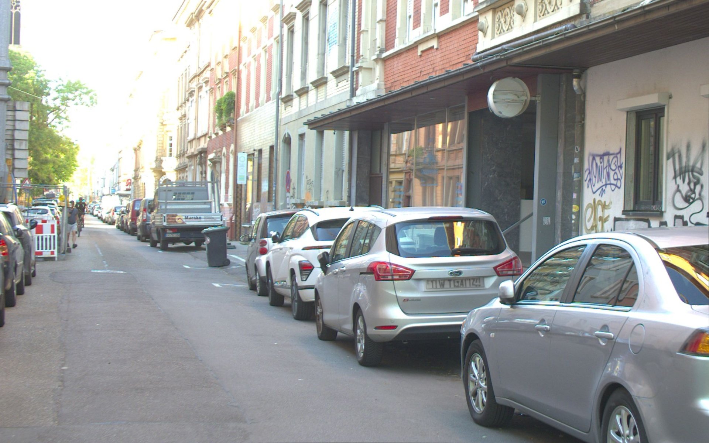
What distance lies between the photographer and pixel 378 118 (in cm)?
2717

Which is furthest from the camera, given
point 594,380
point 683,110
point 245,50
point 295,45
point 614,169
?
point 245,50

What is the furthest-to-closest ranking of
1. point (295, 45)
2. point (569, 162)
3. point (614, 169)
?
1. point (295, 45)
2. point (569, 162)
3. point (614, 169)

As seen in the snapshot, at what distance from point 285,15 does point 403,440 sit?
3838 cm

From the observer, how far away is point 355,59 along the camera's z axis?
112 feet

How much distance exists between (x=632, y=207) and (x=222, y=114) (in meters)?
52.0

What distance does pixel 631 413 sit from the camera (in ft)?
21.8

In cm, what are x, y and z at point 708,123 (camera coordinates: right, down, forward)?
(399, -104, 1415)

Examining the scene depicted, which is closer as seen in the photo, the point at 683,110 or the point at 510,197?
the point at 683,110

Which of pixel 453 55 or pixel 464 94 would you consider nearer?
pixel 464 94

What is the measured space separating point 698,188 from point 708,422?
8.66 m

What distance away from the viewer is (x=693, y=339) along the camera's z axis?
20.3ft

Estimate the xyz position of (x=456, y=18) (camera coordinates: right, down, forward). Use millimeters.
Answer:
(1985, -3776, 24172)

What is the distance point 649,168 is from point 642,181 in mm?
186

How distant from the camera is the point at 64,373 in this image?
1147cm

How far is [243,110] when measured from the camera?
2230 inches

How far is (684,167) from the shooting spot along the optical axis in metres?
14.7

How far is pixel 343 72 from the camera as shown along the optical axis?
34095 mm

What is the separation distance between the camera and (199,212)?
43.8m

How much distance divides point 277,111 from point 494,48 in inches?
1028

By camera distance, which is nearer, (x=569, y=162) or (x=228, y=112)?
(x=569, y=162)

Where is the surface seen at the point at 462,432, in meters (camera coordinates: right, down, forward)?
(0.80, 1.55, 9.15)

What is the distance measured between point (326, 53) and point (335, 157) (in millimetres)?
3831
